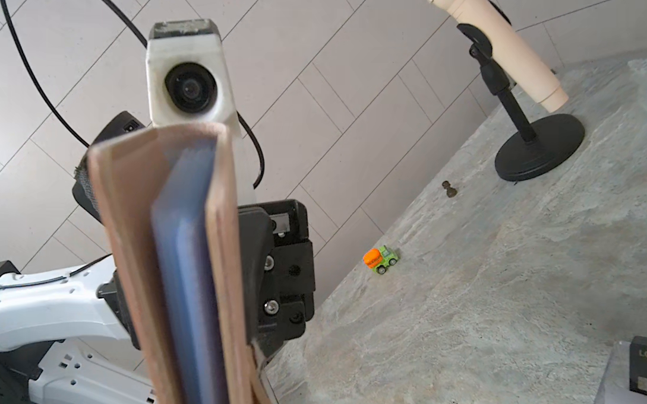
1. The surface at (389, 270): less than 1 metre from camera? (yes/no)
Yes.
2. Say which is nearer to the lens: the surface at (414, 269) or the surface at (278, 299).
The surface at (278, 299).
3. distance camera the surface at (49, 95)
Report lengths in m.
~0.641 metres.
